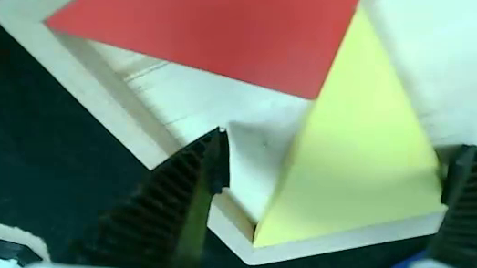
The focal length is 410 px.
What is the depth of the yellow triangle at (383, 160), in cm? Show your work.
Actual size: about 4.9 cm
Edges: (302, 125), (439, 184)
Size in the image = sqrt((439 - 302)^2 + (184 - 125)^2) = 149 px
Distance = focal length * actual size / size in the image = 410 * 4.9 / 149 = 13.5 cm
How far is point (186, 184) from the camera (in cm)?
10.6
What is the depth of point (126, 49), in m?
0.123
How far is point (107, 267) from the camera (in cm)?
8.2
